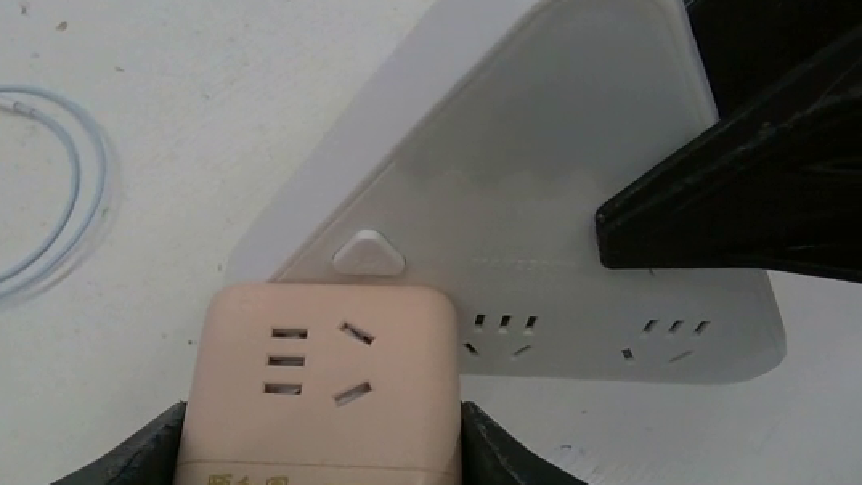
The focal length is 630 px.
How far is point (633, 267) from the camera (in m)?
0.125
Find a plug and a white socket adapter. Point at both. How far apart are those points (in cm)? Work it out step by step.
Plug: pixel (317, 479), depth ≈ 11.3 cm
White socket adapter: pixel (549, 79), depth ≈ 9.7 cm
Difference across the image ≈ 7.6 cm
Depth difference = 11.3 - 9.7 = 1.6 cm
Straight-line distance = √(difference across the image² + depth difference²) = √(7.6² + 1.6²) = 7.8 cm
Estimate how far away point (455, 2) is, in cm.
10.5
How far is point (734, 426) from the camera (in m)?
0.304
